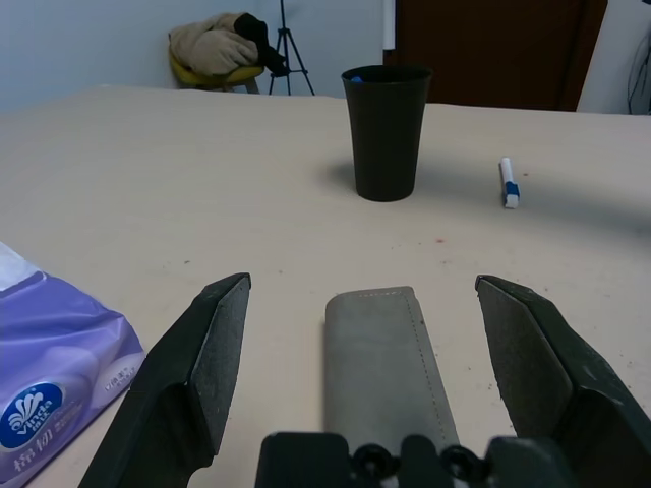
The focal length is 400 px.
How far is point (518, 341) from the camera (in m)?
0.094
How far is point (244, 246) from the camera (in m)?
0.345
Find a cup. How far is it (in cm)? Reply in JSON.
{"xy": [386, 129], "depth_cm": 34.7}
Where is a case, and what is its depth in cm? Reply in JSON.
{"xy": [386, 358], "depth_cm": 20.2}
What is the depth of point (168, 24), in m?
1.610
